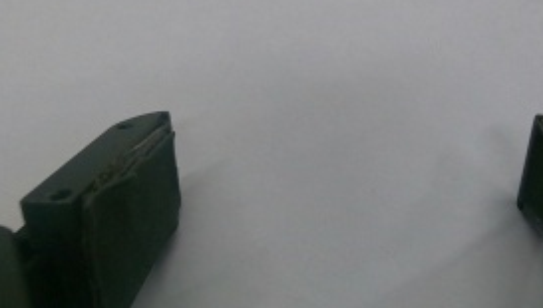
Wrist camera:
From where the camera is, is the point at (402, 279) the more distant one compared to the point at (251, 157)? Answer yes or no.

no

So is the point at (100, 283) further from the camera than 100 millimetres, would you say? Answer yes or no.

no

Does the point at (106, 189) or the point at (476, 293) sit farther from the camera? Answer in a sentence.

It would be the point at (476, 293).

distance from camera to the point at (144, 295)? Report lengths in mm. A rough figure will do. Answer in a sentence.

The depth is 96 millimetres.

